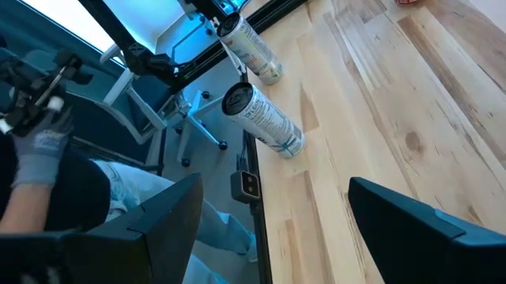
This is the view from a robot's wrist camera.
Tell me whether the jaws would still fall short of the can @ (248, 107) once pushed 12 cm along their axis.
yes
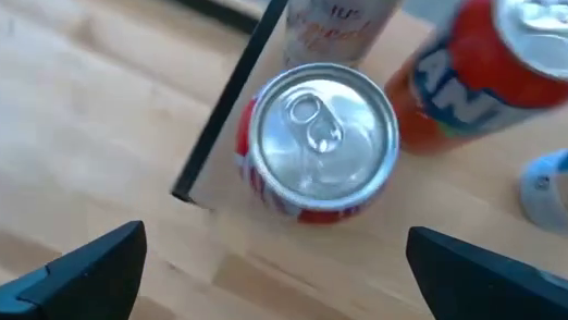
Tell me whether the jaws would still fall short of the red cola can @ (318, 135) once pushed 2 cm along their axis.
yes
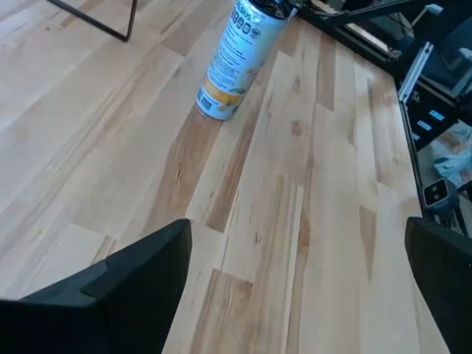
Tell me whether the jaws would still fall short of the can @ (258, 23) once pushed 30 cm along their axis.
no
